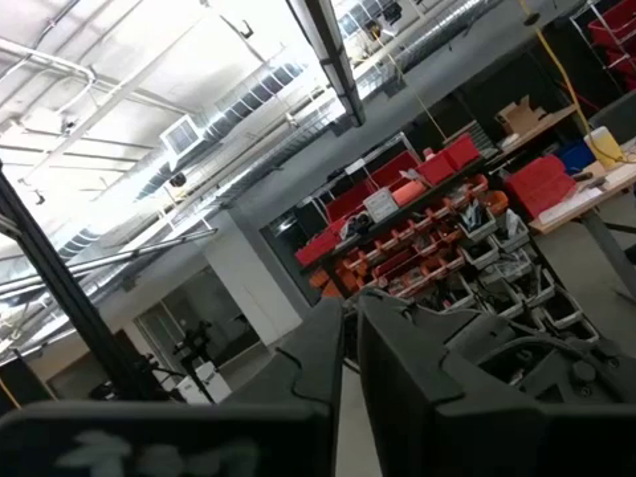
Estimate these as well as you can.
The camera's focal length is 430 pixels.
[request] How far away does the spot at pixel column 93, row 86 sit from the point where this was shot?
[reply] Roughly 306.2 cm.
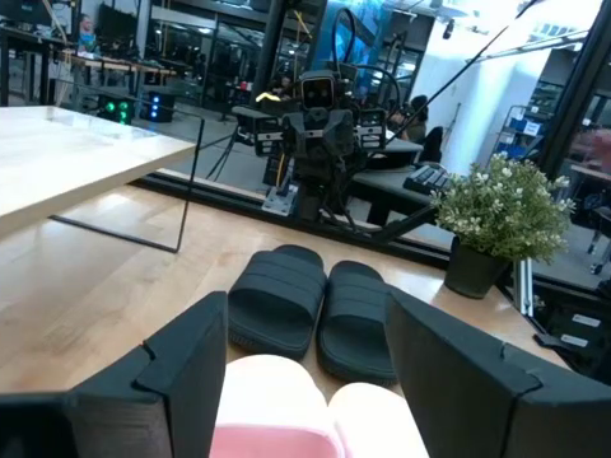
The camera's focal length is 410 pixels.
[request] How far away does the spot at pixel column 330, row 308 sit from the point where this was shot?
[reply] Roughly 41.5 cm.
